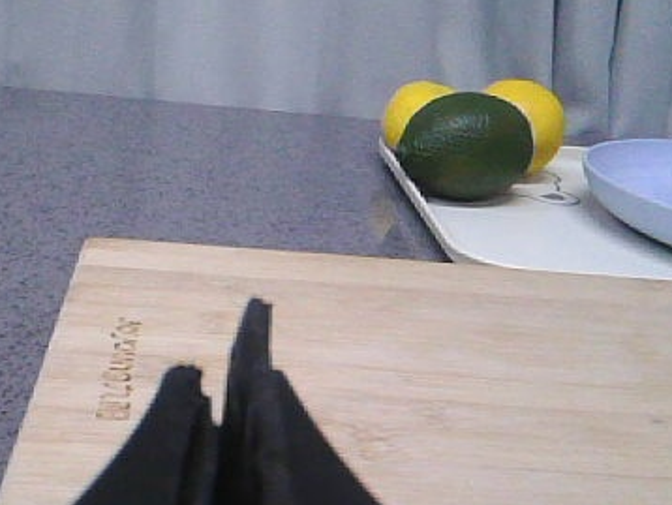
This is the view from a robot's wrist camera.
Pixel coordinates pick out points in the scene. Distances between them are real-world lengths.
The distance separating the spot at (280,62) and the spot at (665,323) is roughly 17.8 inches.
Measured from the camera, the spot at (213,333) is 13.3 inches away.
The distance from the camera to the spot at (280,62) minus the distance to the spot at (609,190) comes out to 8.7 inches.
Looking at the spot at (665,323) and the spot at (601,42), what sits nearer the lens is the spot at (665,323).
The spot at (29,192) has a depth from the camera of 20.1 inches.
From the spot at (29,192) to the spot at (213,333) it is 8.9 inches.
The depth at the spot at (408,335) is 14.2 inches.
